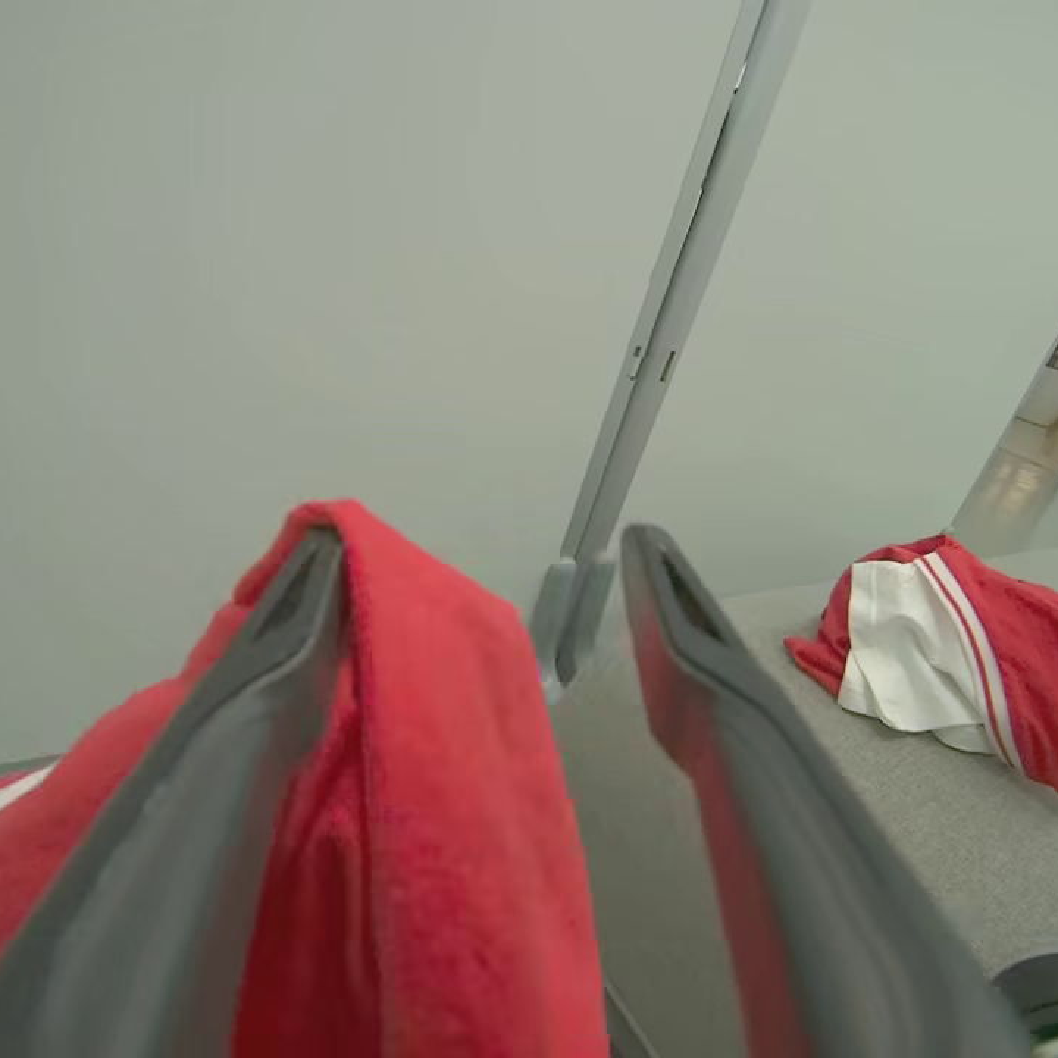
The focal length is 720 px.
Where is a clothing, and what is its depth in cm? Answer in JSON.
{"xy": [958, 651], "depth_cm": 46.0}
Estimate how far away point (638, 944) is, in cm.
49.0
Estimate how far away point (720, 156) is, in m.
0.69
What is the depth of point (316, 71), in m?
0.46
